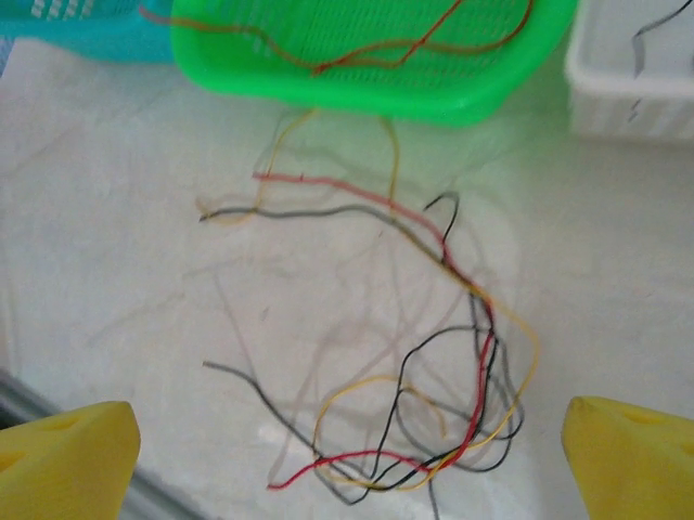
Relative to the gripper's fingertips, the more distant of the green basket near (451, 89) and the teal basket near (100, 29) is the teal basket.
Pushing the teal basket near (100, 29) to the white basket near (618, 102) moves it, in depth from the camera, closer
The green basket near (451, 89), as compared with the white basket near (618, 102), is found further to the left in the image.
